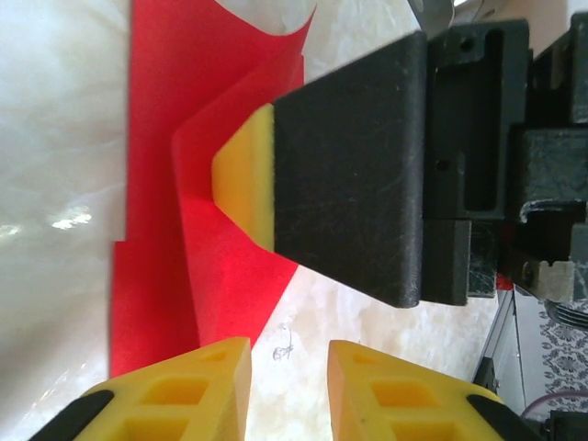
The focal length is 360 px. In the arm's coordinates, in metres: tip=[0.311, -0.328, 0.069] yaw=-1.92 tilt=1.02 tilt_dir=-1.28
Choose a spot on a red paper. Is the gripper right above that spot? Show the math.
Red paper: pixel (195, 285)
Going straight down, the gripper lands at: (172, 328)
Gap right in the picture ≈ 0.009 m
Gap up in the picture ≈ 0.015 m
Picture right, in the arm's axes = (cos(yaw), sin(yaw)) = (cos(-1.92), sin(-1.92)) = (-0.342, -0.940)
Picture up, in the arm's axes = (-sin(yaw), cos(yaw)) = (0.940, -0.342)
Move = gap right × picture right + gap up × picture up = 0.009 × (-0.342, -0.940) + 0.015 × (0.940, -0.342) = (0.011, -0.014) m
New position = tip + move = (0.311, -0.328) + (0.011, -0.014) = (0.322, -0.342) m
Length of the move = √(0.011² + (-0.014)²) = 0.018 m
Lined up (within 0.02 m)? 0.018 < 0.02, so yes
